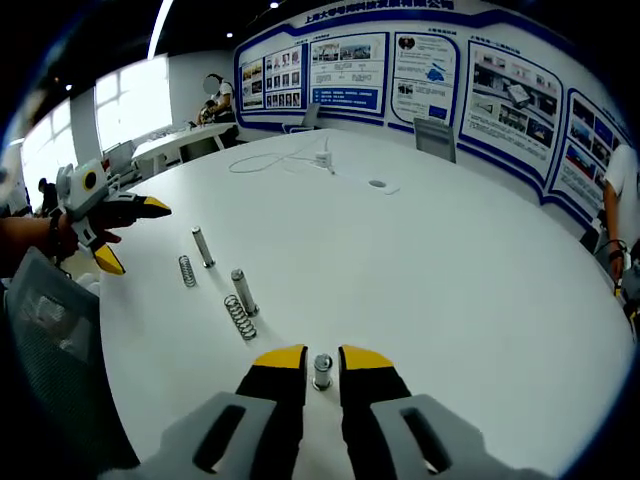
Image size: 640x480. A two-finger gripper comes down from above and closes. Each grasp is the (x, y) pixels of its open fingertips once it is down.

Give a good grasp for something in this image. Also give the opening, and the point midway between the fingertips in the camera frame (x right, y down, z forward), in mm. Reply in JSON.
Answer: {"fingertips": [[223, 312], [254, 274]], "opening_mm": 54, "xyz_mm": [-81, 43, 190]}

